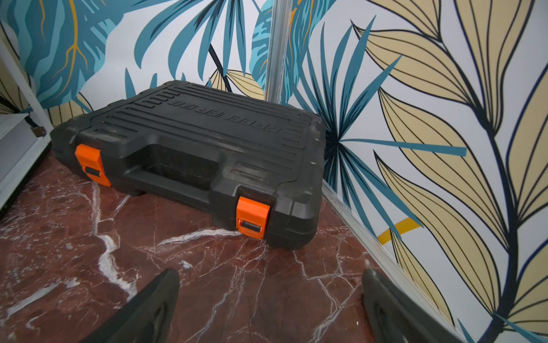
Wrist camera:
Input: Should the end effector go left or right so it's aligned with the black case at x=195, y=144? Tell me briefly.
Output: Aligning the TCP with the black case at x=195, y=144 requires a shift to the left.
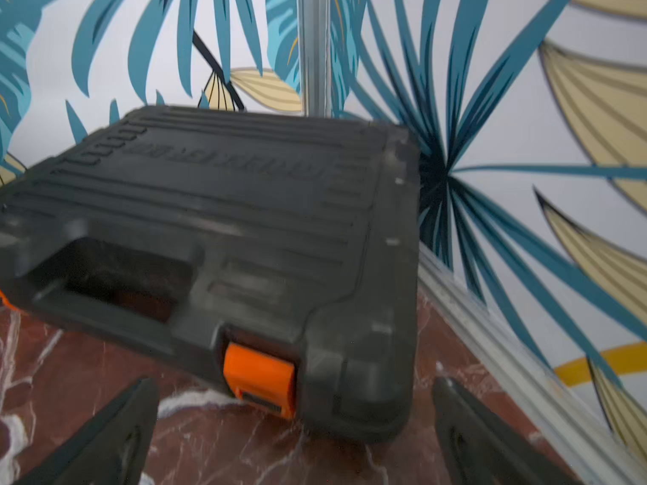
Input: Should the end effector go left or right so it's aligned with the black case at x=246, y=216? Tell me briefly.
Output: Aligning the TCP with the black case at x=246, y=216 requires a shift to the left.
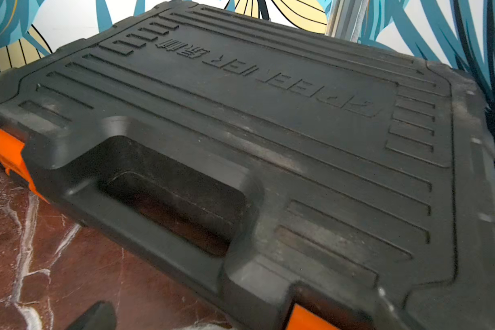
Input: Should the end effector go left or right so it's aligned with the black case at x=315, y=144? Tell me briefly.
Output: Aligning the TCP with the black case at x=315, y=144 requires a shift to the right.
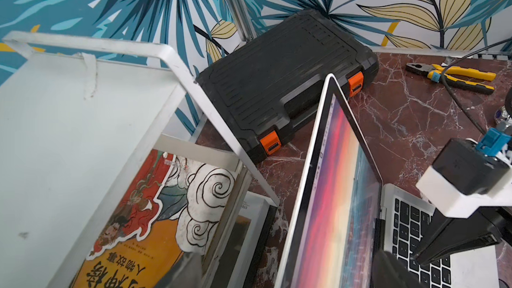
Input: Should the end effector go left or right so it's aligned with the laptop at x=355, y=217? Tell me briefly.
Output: Aligning the TCP with the laptop at x=355, y=217 requires a shift to the right.
